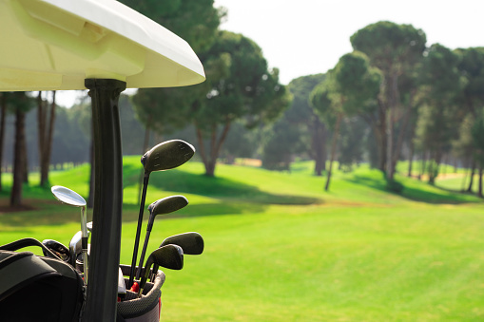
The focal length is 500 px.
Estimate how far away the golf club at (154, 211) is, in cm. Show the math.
Endpoints: (186, 197), (135, 275)
True size ~ 35.4 cm
Size in pixels = sqrt((186 - 135)**2 + (275 - 197)**2) = 93 px
Depth = focal length * true size / size in pixels = 500 * 35.4 / 93 = 190.3 cm
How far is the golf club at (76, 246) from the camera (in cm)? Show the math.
Endpoints: (77, 231), (79, 266)
True size ~ 12.9 cm
Size in pixels = sqrt((79 - 77)**2 + (266 - 231)**2) = 35 px
Depth = focal length * true size / size in pixels = 500 * 12.9 / 35 = 184.3 cm
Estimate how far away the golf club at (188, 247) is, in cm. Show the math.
Endpoints: (152, 266), (204, 241)
True size ~ 21.3 cm
Size in pixels = sqrt((204 - 152)**2 + (266 - 241)**2) = 58 px
Depth = focal length * true size / size in pixels = 500 * 21.3 / 58 = 183.6 cm
